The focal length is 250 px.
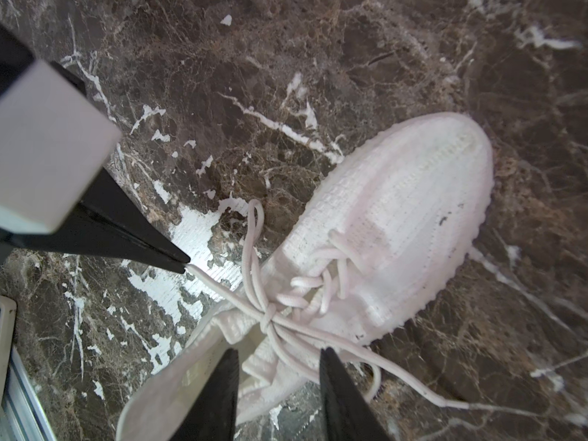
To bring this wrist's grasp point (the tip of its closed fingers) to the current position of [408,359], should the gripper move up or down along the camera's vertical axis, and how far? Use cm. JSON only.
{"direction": "down", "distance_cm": 3.6}

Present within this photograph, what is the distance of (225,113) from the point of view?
8.17 inches

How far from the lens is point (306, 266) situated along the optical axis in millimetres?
142

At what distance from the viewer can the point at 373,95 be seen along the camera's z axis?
17.8cm

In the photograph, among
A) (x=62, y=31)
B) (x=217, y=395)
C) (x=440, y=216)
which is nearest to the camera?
(x=217, y=395)

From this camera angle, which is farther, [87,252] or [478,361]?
[478,361]

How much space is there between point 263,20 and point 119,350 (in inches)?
12.28

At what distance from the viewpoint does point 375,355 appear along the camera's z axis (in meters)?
0.14

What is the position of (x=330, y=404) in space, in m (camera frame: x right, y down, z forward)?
(0.011, 0.053, 0.076)

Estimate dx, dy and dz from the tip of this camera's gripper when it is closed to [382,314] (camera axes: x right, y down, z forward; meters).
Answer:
(0.058, 0.000, 0.054)

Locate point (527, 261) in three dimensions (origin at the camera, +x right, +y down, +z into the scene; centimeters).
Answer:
(13.8, 2.2, 15.4)

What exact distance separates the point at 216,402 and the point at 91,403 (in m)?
0.29

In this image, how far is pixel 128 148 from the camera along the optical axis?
0.23m

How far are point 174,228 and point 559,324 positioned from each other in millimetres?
275

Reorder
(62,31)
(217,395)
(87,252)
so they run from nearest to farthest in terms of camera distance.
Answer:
(217,395)
(87,252)
(62,31)

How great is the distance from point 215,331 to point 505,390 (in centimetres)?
17.6

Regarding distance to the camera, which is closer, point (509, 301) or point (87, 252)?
point (87, 252)

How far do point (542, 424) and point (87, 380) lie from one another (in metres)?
0.37

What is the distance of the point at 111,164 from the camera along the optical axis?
0.785 feet

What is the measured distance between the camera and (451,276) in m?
0.15

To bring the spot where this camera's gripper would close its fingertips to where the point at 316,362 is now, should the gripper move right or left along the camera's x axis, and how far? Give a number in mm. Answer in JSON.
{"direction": "right", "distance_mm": 19}

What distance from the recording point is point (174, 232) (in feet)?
0.72

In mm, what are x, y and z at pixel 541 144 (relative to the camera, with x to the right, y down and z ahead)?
(145, -42, 154)

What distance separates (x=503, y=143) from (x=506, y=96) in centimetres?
2.7

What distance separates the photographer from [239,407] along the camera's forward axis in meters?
0.15

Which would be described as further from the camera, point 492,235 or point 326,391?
point 492,235

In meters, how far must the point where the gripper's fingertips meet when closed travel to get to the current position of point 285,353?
0.03
